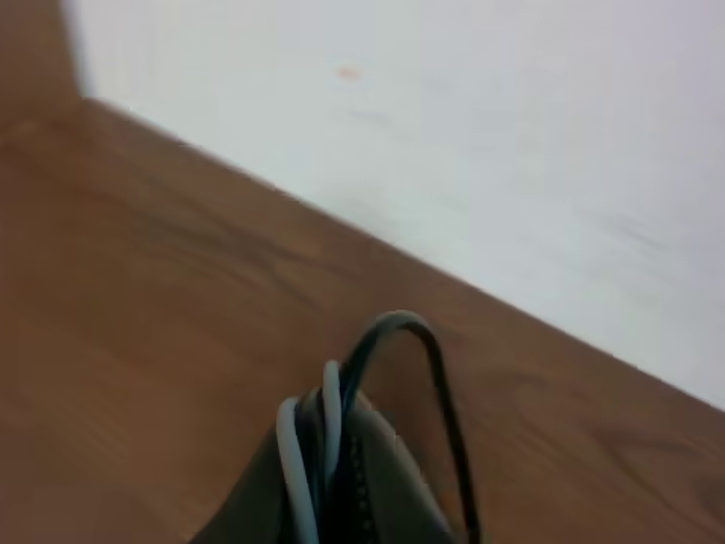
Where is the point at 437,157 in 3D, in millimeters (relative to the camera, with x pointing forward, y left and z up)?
(469, -69, 107)

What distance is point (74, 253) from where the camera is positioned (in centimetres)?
46.5

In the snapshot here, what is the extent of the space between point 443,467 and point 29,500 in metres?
0.32

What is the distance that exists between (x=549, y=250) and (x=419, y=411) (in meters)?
0.20

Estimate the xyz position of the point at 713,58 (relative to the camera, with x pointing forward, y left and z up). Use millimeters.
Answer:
(344, -234, 143)

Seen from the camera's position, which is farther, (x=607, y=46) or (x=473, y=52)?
(x=473, y=52)

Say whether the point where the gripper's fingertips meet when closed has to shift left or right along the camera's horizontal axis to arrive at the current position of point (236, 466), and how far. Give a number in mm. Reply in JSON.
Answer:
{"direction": "left", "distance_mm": 91}

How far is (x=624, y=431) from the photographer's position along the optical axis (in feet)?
1.59

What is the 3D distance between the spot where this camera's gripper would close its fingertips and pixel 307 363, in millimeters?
360

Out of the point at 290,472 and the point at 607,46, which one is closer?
the point at 290,472

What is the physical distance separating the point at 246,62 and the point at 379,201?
19.5 centimetres

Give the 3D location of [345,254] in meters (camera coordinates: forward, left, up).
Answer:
(0.549, 0.020, 0.019)

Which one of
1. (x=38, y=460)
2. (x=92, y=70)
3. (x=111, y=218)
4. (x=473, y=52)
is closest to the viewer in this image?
(x=38, y=460)

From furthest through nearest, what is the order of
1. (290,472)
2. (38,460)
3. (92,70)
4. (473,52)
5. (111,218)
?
(92,70) → (111,218) → (473,52) → (38,460) → (290,472)

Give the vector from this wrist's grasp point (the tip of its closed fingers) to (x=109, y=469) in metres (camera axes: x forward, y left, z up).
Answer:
(0.257, 0.181, -0.114)

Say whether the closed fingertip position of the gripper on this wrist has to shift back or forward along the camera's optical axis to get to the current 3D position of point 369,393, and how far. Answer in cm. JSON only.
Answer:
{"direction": "forward", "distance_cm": 35.0}

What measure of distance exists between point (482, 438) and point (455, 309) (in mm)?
143

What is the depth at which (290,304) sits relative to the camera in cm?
48.7

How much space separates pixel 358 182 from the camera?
0.52 meters

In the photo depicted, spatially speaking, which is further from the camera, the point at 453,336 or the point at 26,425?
the point at 453,336

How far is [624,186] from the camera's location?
0.42 metres

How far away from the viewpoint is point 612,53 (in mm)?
363

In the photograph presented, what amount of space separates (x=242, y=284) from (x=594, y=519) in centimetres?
37.5

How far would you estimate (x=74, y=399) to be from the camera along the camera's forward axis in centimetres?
37.7

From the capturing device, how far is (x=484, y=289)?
1.806 feet

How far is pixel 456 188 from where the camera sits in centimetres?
48.1
